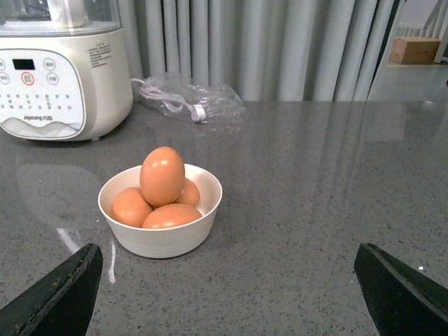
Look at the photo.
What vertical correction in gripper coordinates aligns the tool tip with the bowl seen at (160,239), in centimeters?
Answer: 10.1 down
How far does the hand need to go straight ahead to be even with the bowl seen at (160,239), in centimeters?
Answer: 12.4
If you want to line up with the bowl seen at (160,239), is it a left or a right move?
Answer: left
